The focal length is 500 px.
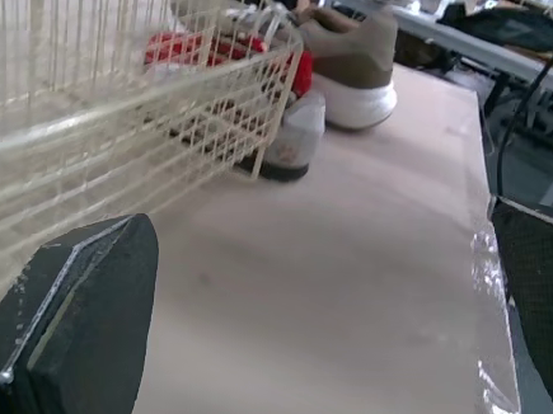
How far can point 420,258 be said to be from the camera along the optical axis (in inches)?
13.60

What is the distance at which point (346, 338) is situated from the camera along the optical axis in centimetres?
26.3

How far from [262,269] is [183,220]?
0.058 meters

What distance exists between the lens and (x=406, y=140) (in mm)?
516

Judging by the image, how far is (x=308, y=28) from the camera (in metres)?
0.478

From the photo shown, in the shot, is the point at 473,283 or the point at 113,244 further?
the point at 473,283

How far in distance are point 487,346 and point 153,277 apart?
24.9cm

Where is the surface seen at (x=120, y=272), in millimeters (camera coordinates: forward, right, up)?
(79, -24, -10)

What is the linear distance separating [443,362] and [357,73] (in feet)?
0.961

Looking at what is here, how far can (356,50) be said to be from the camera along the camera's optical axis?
1.530 feet

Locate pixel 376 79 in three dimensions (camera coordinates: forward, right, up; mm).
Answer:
(480, 97, 123)

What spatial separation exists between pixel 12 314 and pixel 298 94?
34.5cm

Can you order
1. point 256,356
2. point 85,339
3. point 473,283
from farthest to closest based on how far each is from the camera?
point 473,283
point 256,356
point 85,339

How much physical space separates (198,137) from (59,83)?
136mm

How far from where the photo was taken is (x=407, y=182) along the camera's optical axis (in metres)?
0.436

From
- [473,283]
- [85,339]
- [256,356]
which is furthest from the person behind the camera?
[473,283]

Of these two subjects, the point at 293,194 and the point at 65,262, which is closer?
the point at 65,262

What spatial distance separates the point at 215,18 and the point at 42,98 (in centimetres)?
13.9

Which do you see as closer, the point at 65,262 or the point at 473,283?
the point at 65,262

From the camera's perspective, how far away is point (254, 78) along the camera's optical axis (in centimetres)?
29.8

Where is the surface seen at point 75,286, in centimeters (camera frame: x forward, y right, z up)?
(6.7, -2.7, -1.1)

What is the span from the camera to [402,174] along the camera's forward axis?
445 millimetres

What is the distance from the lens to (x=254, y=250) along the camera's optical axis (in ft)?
0.988
